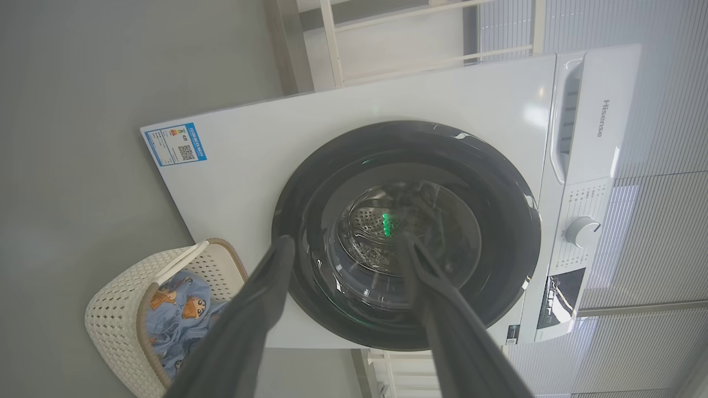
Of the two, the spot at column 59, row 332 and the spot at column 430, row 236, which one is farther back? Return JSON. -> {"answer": "spot at column 430, row 236"}
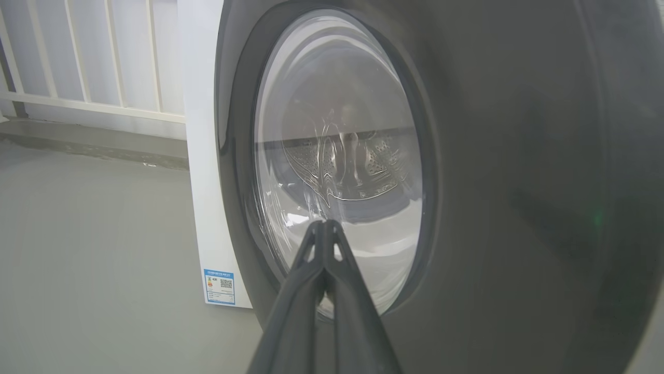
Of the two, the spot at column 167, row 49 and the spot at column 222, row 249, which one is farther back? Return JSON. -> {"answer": "spot at column 167, row 49"}
